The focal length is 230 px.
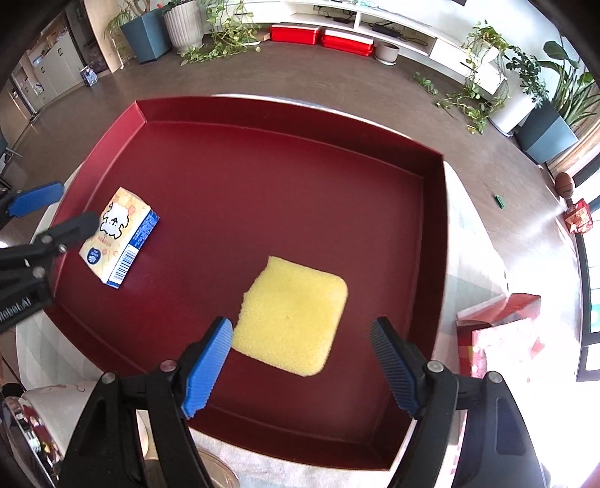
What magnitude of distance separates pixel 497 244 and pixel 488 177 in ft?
1.266

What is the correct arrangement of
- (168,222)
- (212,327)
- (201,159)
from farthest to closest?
(201,159), (168,222), (212,327)

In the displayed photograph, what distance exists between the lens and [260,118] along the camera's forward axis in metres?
0.192

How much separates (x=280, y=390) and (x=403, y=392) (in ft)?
0.324

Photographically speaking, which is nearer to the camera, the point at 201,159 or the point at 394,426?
the point at 394,426

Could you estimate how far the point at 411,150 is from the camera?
176mm

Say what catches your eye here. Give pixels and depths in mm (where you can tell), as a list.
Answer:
- red box [499,330]
- tray [293,158]: 198 mm
- yellow sponge [293,314]: 135 mm

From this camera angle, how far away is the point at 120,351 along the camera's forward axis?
5.47 inches

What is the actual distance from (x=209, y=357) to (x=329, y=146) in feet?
0.669

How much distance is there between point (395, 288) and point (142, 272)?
8.15 inches

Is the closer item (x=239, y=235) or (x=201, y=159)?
(x=239, y=235)

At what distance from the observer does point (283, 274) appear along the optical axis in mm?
141

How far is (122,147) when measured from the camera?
195mm

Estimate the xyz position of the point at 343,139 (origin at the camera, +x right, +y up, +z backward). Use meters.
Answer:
(0.040, 0.114, -0.193)

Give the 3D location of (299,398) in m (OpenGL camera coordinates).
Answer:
(-0.001, -0.098, -0.142)

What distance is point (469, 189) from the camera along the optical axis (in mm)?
793

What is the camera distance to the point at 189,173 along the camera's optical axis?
0.189m

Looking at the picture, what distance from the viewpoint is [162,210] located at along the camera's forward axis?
0.177 meters
